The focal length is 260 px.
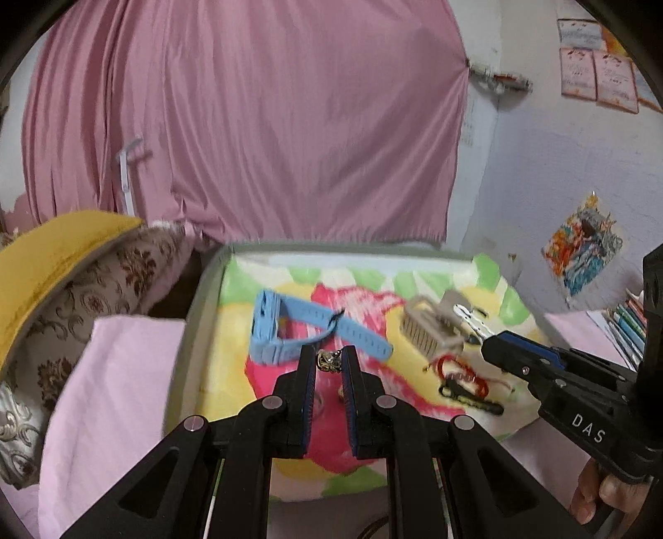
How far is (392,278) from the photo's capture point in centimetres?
30.3

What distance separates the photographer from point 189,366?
140 millimetres

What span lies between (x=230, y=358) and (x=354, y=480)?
12.3 cm

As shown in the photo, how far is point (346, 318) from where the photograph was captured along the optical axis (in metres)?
0.197

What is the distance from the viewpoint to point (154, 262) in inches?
23.66

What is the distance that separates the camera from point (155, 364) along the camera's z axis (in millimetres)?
159

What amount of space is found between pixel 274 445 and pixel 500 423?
17.1 centimetres

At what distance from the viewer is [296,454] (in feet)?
0.212

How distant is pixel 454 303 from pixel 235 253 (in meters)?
0.227

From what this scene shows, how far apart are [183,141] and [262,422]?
3.744ft

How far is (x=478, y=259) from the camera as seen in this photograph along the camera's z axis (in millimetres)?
319

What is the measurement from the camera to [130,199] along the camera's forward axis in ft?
2.711

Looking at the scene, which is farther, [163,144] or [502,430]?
[163,144]

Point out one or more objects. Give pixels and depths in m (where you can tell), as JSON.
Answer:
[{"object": "pink bedsheet", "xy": [108, 393]}, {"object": "colourful cartoon tray", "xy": [216, 299], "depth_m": 0.219}, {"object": "red thread bracelet", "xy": [460, 368]}, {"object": "pink curtain", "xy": [257, 124], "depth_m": 0.838}, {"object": "small gold earring", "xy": [327, 360], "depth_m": 0.126}, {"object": "patterned cushion", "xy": [103, 285]}]

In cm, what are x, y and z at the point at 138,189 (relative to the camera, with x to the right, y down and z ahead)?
(-87.2, -45.7, 86.8)

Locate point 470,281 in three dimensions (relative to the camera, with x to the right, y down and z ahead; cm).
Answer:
(20.1, -1.0, 32.0)

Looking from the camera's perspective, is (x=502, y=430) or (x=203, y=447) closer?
(x=203, y=447)
